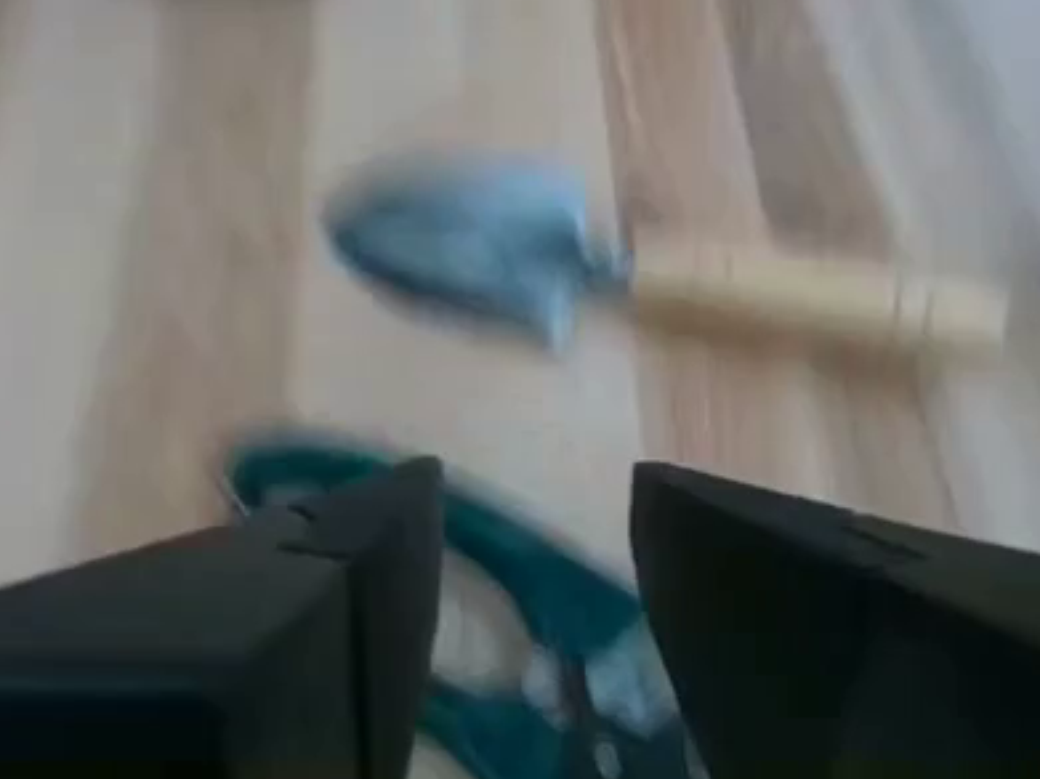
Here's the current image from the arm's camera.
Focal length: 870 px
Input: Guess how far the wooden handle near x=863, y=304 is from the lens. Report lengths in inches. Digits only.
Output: 8.9
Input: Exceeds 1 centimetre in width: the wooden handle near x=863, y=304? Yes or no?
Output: yes
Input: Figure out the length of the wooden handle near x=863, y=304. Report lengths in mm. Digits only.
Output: 96
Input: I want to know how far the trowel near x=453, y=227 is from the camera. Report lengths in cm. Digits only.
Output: 23.6
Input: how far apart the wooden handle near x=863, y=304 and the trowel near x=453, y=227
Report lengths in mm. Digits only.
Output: 110
